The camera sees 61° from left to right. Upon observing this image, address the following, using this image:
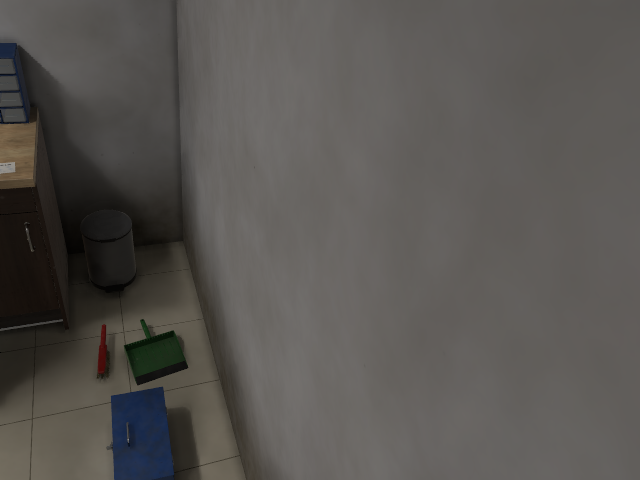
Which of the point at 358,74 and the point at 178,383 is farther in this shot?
the point at 178,383

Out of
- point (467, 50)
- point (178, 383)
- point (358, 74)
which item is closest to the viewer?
point (467, 50)

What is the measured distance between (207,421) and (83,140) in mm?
1504

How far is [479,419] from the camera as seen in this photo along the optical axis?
64.6 cm

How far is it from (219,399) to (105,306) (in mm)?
837

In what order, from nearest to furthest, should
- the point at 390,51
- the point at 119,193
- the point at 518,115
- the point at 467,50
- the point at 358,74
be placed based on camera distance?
the point at 518,115, the point at 467,50, the point at 390,51, the point at 358,74, the point at 119,193

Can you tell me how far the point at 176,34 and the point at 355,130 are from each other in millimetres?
1989

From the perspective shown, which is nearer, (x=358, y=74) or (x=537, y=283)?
(x=537, y=283)

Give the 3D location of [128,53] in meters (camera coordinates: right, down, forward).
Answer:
(-0.893, -0.870, 2.521)

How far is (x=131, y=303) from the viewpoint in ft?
9.40

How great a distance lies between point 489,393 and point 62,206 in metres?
2.78

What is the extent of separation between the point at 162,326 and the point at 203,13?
1.56 metres

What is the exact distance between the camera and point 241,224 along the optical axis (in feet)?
5.70

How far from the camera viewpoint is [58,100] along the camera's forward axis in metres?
2.54

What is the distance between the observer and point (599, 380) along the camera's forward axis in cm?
47.2

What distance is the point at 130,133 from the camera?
2.77m

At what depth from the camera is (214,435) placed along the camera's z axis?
2.34 m

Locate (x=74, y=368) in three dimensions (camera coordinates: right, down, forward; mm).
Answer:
(-1139, 596, 2508)

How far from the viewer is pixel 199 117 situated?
224.2cm

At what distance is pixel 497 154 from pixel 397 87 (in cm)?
22.2

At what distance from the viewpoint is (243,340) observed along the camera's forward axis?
6.335 ft

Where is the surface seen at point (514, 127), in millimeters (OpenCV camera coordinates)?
(192, -111, 533)

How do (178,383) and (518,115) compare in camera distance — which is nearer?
(518,115)
